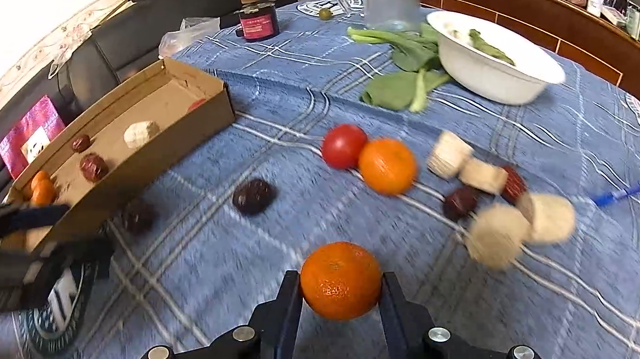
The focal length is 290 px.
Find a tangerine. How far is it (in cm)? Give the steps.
Pixel: (340, 280)
Edge pixels: (300, 281), (381, 281)
Span in the image = 381 - 300 = 81 px
True span ≈ 3.1 cm
Distance from the camera = focal length × true span / span in the image = 290 × 3.1 / 81 = 11.1 cm
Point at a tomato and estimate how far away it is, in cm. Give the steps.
Pixel: (343, 145)
Edge pixels: (333, 167), (352, 125)
Span in the image = √((352 - 333)² + (167 - 125)²) = 46 px
True span ≈ 3.1 cm
Distance from the camera = focal length × true span / span in the image = 290 × 3.1 / 46 = 19.5 cm
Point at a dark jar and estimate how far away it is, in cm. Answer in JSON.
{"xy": [257, 19], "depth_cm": 35.7}
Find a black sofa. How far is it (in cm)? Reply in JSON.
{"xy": [192, 3], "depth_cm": 85.9}
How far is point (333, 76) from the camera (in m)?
0.274
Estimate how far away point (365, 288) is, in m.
0.103
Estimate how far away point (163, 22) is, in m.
0.826
